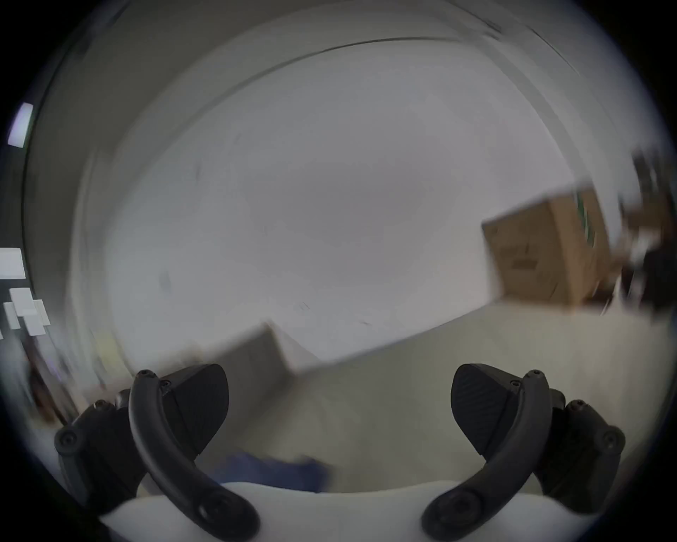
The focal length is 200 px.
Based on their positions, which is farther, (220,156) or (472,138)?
(220,156)

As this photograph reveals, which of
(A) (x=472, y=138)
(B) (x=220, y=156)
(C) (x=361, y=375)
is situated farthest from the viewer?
(B) (x=220, y=156)

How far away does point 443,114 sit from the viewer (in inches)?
41.43

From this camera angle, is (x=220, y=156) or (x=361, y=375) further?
(x=220, y=156)

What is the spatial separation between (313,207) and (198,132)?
176.6cm

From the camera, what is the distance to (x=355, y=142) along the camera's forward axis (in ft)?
3.848

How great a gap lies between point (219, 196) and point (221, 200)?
1.84 inches

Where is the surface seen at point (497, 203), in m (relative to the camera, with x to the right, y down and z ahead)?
(1.059, -0.461, 1.018)

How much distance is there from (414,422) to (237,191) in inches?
66.59

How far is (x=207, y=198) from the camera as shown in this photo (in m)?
1.393

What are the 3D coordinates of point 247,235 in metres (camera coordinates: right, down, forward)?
(-0.648, -0.256, 1.315)

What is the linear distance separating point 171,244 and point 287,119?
5.084ft

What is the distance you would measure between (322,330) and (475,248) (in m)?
1.091

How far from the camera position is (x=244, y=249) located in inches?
51.98

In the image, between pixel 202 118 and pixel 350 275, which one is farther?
pixel 202 118

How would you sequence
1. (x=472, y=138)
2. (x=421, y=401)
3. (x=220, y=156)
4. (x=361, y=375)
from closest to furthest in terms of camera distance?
(x=421, y=401), (x=361, y=375), (x=472, y=138), (x=220, y=156)

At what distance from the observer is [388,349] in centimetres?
105.1

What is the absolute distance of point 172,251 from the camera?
1.491 metres

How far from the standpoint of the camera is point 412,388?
0.601 m

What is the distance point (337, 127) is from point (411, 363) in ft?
4.980

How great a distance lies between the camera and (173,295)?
4.910 ft

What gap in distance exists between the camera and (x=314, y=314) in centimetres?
123.5

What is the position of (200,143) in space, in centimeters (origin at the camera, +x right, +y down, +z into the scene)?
(-139.9, -130.4, 144.1)
